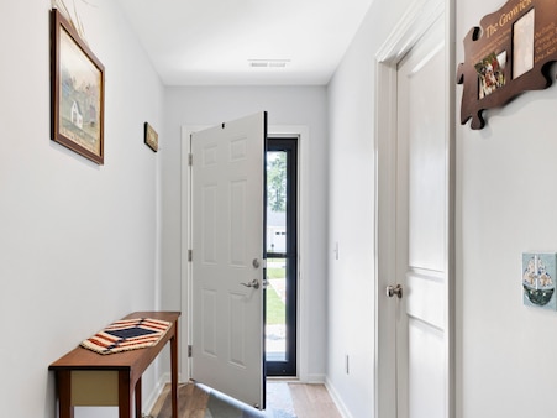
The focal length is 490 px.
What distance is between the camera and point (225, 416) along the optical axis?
321 centimetres

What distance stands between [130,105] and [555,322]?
2401 millimetres

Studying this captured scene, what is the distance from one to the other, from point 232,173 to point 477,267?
2.34 m

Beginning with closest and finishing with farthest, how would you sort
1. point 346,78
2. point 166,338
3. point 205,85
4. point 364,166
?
point 166,338, point 364,166, point 346,78, point 205,85

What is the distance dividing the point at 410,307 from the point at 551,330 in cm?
118

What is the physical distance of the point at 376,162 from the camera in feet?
8.35

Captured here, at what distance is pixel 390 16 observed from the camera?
7.81 ft

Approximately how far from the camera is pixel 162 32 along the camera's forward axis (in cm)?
299

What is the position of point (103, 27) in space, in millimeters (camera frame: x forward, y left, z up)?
(2266, 835, 861)

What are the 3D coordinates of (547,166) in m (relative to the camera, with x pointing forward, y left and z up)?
(1.17, -0.61, 0.10)

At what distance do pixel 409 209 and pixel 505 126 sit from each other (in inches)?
42.2

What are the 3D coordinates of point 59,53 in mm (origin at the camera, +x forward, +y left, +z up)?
(1654, 766, 543)

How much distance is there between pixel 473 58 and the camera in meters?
1.51

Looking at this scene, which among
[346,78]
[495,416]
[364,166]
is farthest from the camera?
[346,78]

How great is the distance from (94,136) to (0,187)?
852 millimetres

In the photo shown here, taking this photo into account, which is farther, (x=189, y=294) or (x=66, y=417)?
(x=189, y=294)

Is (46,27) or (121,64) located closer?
(46,27)

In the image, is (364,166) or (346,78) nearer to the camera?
(364,166)

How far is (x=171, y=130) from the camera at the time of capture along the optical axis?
4.02 metres

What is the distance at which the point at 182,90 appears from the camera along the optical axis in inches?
160

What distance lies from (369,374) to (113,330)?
4.48 feet

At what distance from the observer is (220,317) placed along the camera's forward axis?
12.0ft

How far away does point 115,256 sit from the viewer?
2484 mm
